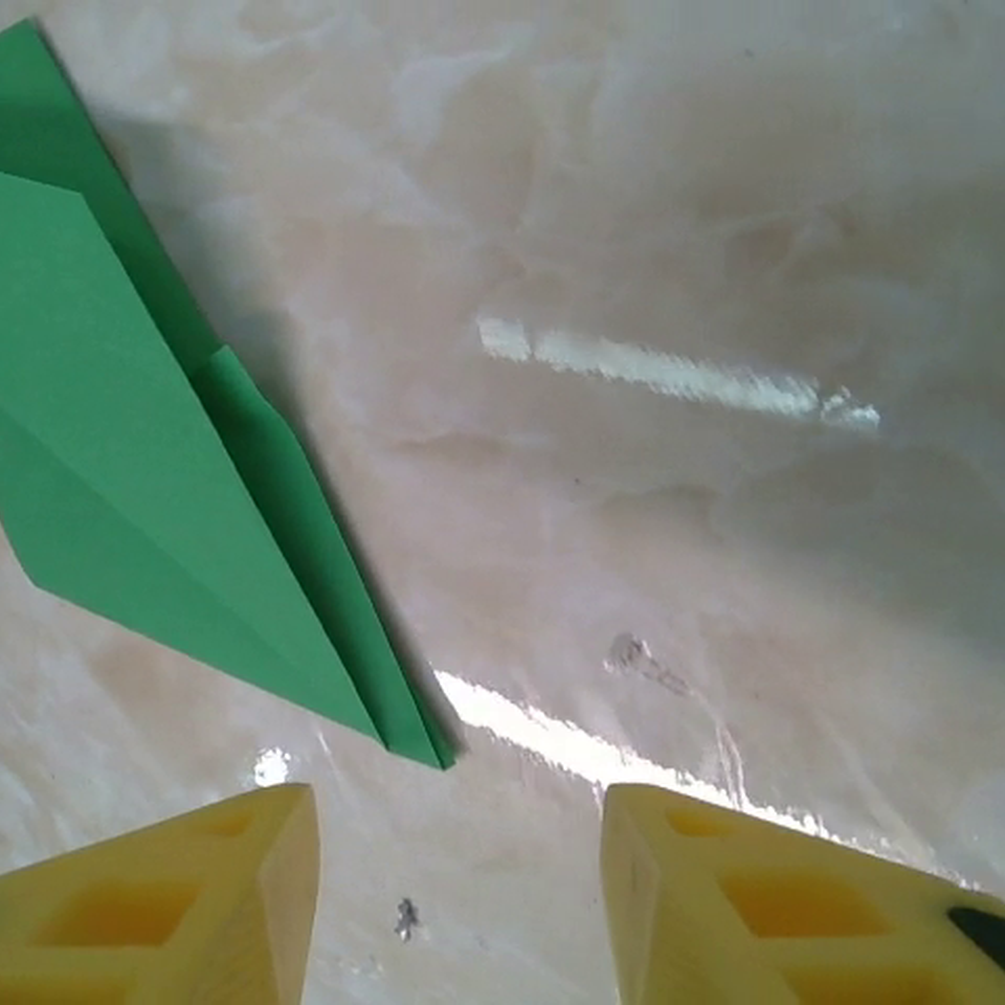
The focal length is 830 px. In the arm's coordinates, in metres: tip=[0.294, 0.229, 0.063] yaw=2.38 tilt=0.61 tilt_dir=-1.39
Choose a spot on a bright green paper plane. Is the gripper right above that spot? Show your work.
Bright green paper plane: pixel (155, 497)
Going straight down, the gripper lands at: (618, 685)
Gap right in the picture ≈ -0.091 m
Gap up in the picture ≈ 0.030 m
Picture right, in the arm's axes = (cos(yaw), sin(yaw)) = (cos(2.38), sin(2.38)) = (-0.724, 0.690)
Picture up, in the arm's axes = (-sin(yaw), cos(yaw)) = (-0.690, -0.724)
Move = gap right × picture right + gap up × picture up = -0.091 × (-0.724, 0.690) + 0.030 × (-0.690, -0.724) = (0.045, -0.085) m
New position = tip + move = (0.294, 0.229) + (0.045, -0.085) = (0.339, 0.144) m
Distance to move = √(0.045² + (-0.085)²) = 0.096 m
Lined up (within 0.02 m)? 0.096 ≥ 0.02, so no
